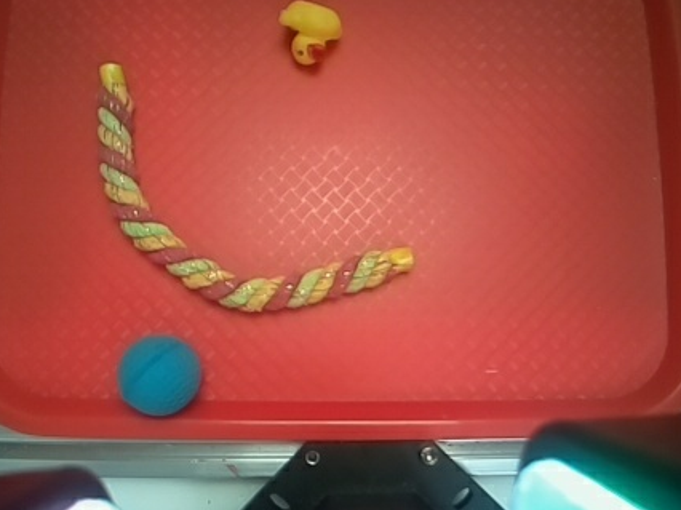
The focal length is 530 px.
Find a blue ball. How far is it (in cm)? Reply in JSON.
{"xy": [160, 376], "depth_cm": 24.5}
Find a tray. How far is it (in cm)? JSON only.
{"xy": [322, 410], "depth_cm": 27.4}
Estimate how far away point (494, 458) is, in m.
0.28
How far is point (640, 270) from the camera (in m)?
0.28
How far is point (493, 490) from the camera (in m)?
0.28
